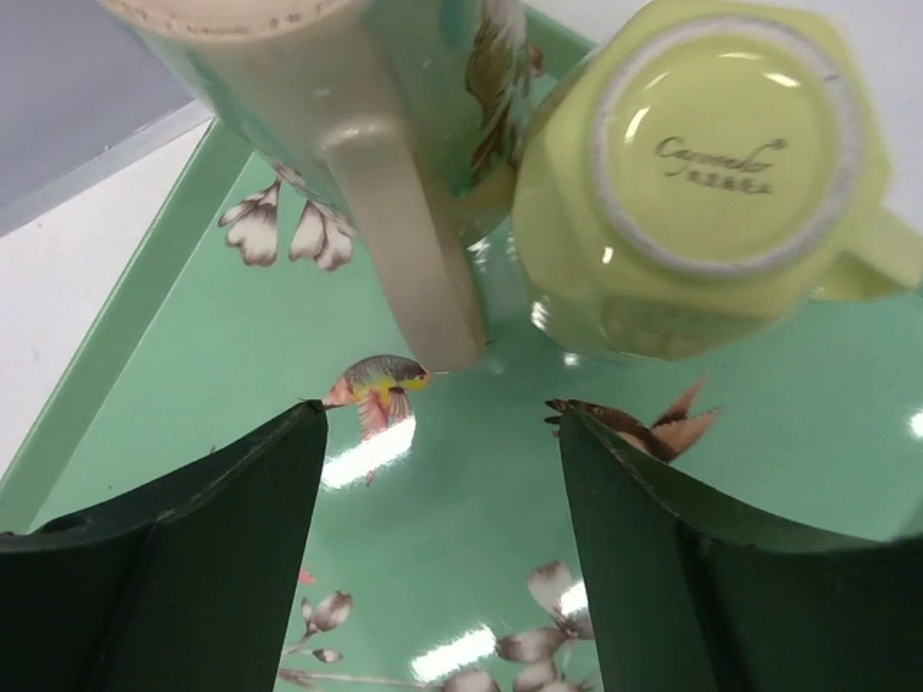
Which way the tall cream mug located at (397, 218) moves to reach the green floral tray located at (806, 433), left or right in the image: right.
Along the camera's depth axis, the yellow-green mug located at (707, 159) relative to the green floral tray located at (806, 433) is closer.
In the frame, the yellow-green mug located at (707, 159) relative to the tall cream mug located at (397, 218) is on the right.
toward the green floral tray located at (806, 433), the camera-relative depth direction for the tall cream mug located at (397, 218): farther
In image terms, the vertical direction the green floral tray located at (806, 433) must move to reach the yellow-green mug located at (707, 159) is up.
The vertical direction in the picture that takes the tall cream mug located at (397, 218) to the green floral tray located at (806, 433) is down.
